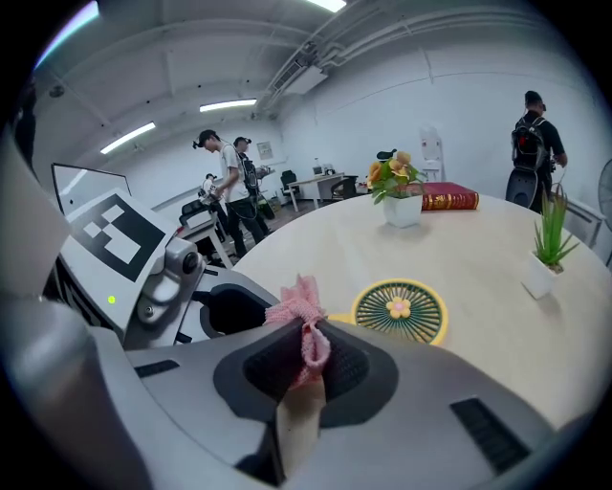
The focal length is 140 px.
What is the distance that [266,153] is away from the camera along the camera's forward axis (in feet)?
13.856

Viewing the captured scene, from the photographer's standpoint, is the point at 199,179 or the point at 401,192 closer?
the point at 401,192

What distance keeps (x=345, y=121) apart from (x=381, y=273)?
356.9 centimetres

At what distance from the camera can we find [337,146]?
9.569 ft

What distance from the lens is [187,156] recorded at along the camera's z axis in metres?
2.953

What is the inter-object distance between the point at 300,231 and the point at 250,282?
0.932 feet

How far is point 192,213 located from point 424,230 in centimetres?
272.4

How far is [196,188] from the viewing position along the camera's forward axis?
3347 millimetres

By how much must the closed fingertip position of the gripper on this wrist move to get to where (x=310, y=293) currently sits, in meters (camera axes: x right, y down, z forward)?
(0.009, -0.015, 0.014)

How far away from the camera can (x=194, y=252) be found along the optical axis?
0.102 meters

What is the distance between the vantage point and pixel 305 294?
0.399 ft

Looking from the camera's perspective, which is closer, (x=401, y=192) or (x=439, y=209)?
(x=401, y=192)

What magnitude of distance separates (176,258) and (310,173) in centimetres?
452.0

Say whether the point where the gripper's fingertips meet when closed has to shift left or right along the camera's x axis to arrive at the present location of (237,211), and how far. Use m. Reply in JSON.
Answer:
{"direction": "left", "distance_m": 0.736}

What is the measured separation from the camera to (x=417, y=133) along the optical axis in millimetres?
1590

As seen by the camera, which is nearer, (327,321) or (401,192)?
(327,321)

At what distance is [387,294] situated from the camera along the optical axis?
11.9 cm

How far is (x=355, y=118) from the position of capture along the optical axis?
2236 millimetres

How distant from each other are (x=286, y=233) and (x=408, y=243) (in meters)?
0.321

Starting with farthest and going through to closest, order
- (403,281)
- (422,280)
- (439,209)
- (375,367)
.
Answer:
(439,209)
(422,280)
(403,281)
(375,367)

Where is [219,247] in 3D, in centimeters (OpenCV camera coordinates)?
(-71.6, -0.6, 106.7)

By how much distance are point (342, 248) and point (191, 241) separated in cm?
118.9

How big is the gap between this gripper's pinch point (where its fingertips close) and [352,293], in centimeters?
9.9

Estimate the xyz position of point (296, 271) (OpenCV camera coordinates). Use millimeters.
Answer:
(-19, 41, 254)

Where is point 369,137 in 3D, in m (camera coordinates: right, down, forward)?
(1.180, -2.122, 2.249)

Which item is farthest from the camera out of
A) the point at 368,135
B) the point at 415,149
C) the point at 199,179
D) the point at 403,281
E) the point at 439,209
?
the point at 199,179

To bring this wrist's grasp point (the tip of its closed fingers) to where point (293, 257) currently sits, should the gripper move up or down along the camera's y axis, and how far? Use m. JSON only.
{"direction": "up", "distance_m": 0.033}
